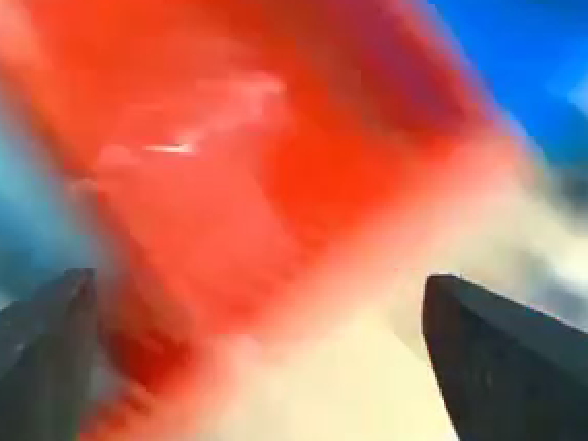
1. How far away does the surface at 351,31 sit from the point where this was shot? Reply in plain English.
Roughly 233 mm.
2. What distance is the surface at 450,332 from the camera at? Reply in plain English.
Close to 102 mm.
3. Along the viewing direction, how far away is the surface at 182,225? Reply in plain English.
About 225 mm.
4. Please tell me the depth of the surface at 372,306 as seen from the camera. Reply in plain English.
254 mm, roughly.
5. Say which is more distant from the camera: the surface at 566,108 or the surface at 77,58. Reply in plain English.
The surface at 566,108 is the farther one.
